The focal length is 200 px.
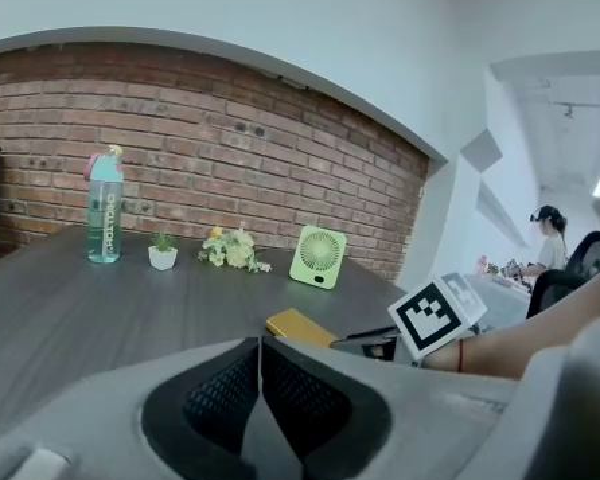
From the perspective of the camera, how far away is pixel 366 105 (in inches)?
29.74

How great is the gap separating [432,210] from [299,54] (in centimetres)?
110.2

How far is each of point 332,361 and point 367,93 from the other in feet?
3.083

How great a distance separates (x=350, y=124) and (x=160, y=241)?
0.913 meters

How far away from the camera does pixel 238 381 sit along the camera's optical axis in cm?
7.9

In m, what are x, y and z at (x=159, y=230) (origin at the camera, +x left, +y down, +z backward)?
(0.513, -0.035, -0.634)

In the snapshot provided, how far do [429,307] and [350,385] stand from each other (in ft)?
0.578

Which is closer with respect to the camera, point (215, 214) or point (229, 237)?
point (229, 237)

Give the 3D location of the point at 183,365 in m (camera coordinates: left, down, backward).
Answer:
(0.047, 0.053, -0.068)

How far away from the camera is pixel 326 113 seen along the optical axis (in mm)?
808

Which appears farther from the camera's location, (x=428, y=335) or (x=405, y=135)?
(x=405, y=135)

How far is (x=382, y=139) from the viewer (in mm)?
979

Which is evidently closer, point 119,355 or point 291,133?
point 119,355

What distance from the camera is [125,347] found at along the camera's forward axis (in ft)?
0.625

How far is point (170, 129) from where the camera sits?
0.563 metres

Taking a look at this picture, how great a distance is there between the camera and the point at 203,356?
0.077m

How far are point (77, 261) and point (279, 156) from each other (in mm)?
747

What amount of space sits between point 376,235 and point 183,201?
0.978 meters

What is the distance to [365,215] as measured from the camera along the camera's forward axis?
1053 millimetres

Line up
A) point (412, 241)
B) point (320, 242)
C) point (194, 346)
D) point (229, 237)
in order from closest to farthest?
1. point (194, 346)
2. point (229, 237)
3. point (320, 242)
4. point (412, 241)

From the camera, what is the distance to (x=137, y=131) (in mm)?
511

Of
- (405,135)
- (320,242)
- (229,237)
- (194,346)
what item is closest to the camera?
(194,346)

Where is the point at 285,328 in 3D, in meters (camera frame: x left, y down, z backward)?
(0.021, 0.152, -0.331)
